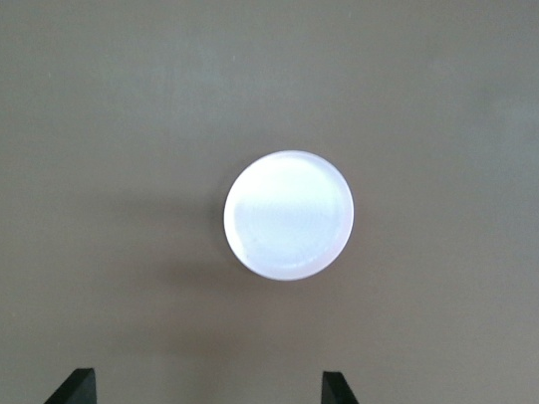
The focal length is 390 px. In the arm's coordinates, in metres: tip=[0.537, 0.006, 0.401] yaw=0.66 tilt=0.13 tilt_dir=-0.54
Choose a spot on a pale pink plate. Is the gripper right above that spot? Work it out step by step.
Pale pink plate: at (288, 215)
Spot straight below the gripper: (213, 215)
Offset right in the picture ≈ 0.109 m
Offset up in the picture ≈ -0.002 m
Picture right, in the arm's axes = (cos(yaw), sin(yaw)) = (cos(0.66), sin(0.66)) = (0.790, 0.613)
Picture up, in the arm's axes = (-sin(yaw), cos(yaw)) = (-0.613, 0.790)
Move = offset right × picture right + offset up × picture up = 0.109 × (0.790, 0.613) + (-0.002) × (-0.613, 0.790) = (0.087, 0.065) m
Target = tip + move = (0.537, 0.006) + (0.087, 0.065) = (0.624, 0.071) m
Distance to move = √(0.087² + 0.065²) = 0.109 m
Lined up (within 0.02 m)? 0.109 ≥ 0.02, so no
